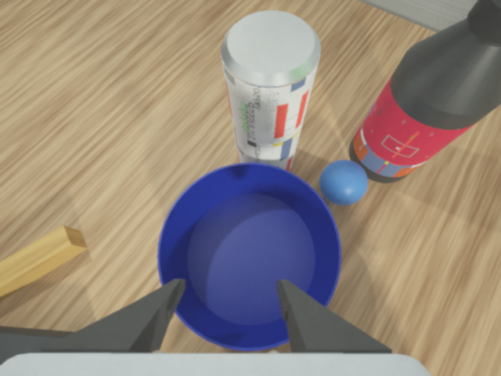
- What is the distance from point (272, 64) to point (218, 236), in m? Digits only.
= 0.148
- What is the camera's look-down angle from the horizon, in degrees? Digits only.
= 69
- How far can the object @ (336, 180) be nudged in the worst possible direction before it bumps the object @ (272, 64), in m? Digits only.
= 0.028
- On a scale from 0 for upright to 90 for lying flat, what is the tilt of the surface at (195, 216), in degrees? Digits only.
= 12
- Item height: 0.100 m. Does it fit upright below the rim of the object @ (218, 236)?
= no
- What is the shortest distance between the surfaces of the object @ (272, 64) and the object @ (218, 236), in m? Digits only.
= 0.005
